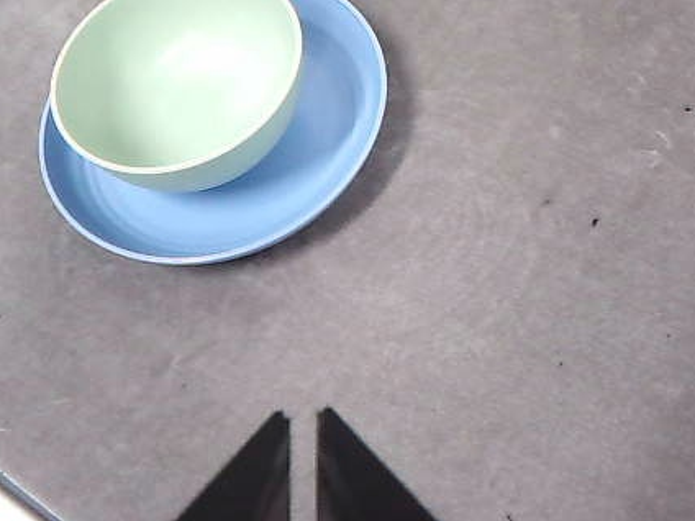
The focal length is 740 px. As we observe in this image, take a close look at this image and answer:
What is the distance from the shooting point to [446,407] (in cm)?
33.9

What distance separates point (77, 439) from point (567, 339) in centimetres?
23.8

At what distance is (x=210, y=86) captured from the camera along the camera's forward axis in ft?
1.405

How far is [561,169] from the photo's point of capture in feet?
1.269

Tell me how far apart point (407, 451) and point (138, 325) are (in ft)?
0.498

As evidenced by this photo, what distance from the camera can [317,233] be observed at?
1.271 feet

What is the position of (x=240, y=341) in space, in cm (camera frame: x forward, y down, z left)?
(36.6, 4.1, 5.4)

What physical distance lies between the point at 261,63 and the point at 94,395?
0.204m

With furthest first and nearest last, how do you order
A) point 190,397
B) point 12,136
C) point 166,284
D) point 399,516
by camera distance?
point 12,136
point 166,284
point 190,397
point 399,516

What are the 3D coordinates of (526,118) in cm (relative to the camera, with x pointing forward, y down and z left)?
(40.3, -7.6, -9.6)

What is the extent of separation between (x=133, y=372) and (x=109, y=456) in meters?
0.042

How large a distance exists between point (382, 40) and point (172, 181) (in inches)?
6.46

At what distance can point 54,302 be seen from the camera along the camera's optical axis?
1.284ft

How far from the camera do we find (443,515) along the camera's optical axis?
1.047ft

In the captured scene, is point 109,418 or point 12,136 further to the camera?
point 12,136

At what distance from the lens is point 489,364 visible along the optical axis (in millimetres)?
345

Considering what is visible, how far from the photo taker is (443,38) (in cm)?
43.7

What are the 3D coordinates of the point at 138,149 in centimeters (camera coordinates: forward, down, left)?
(40.8, -6.2, 11.7)

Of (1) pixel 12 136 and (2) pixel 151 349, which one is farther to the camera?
(1) pixel 12 136

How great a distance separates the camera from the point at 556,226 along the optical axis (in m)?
0.372

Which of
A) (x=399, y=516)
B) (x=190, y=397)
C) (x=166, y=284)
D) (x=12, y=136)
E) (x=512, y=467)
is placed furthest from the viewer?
(x=12, y=136)

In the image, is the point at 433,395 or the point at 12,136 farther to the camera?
the point at 12,136

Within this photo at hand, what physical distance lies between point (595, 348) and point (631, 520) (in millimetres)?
74
